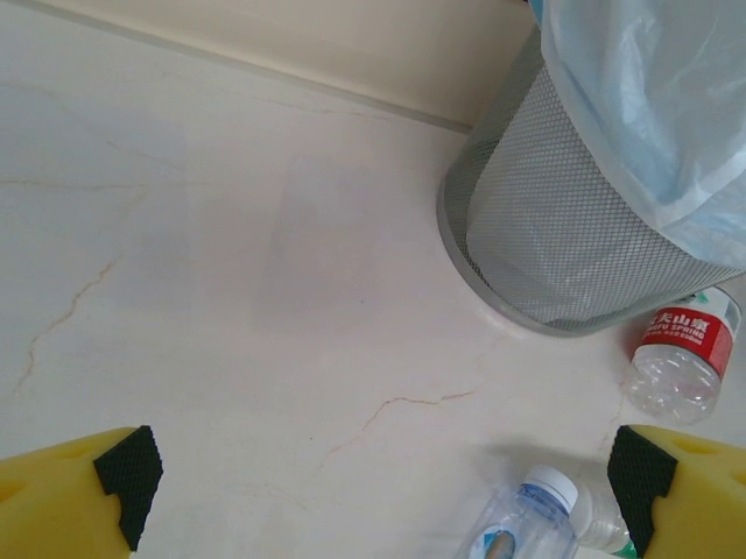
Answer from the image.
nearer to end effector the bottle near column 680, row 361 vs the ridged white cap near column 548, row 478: ridged white cap
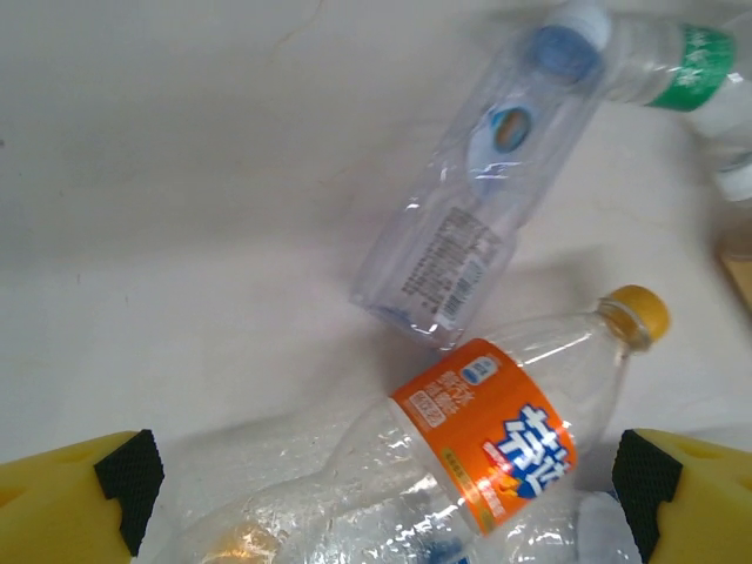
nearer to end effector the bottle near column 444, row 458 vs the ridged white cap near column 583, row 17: bottle
